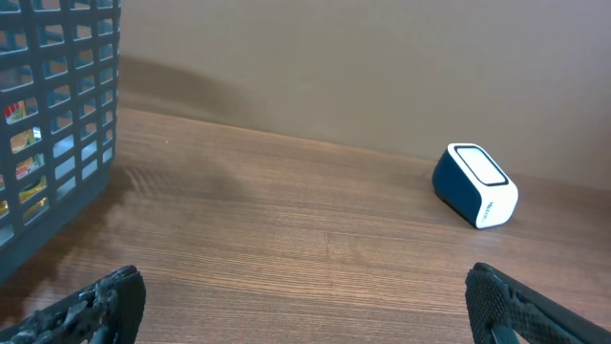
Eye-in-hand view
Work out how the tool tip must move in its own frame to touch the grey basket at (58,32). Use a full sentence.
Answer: Getting the fingertips onto the grey basket at (58,32) requires moving 0.197 m left, 0.065 m up and 0.196 m forward.
